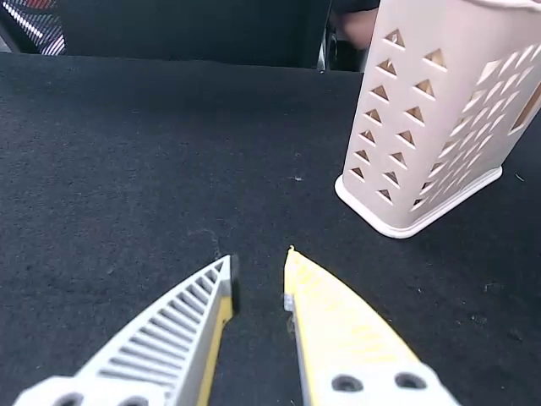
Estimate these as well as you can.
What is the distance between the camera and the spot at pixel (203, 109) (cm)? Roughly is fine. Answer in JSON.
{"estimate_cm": 36}

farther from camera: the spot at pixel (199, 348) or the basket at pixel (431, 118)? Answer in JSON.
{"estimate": "basket at pixel (431, 118)"}

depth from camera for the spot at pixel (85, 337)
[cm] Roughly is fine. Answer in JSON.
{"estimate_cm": 21}

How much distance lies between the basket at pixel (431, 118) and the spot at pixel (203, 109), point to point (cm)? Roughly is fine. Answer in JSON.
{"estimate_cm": 23}

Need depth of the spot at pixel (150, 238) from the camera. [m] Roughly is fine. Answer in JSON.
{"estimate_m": 0.26}

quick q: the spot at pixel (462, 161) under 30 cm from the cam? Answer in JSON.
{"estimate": true}

